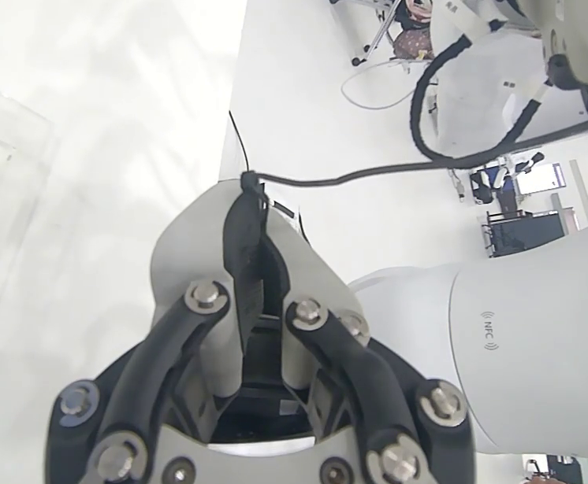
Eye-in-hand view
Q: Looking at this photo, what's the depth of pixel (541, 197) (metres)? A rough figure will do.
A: 4.96 metres
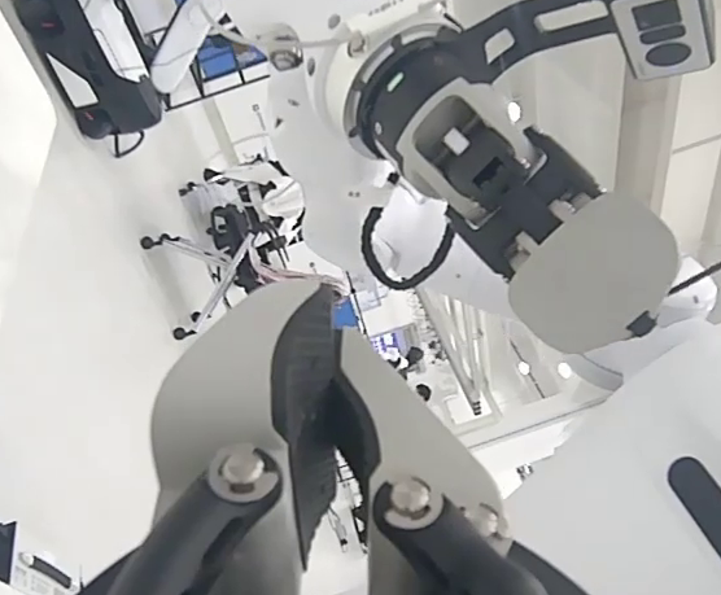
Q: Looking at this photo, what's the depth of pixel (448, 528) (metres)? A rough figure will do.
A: 0.08 metres
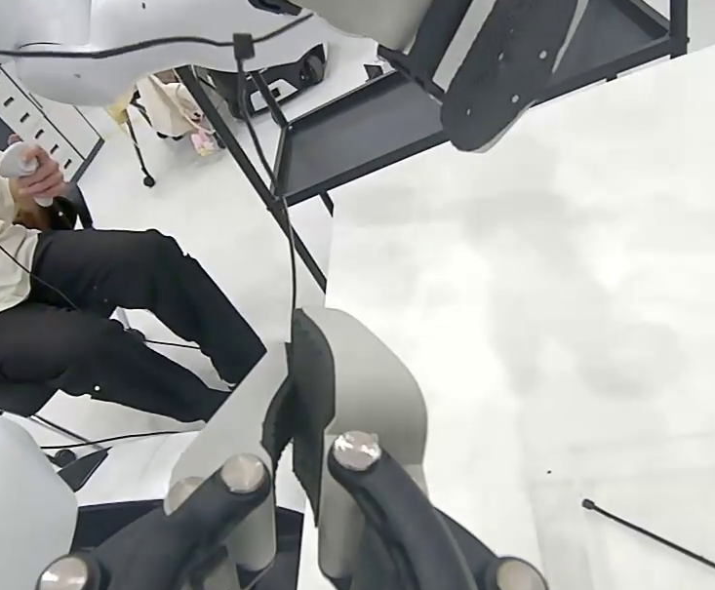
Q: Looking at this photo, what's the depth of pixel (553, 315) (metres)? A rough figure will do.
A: 0.33 metres
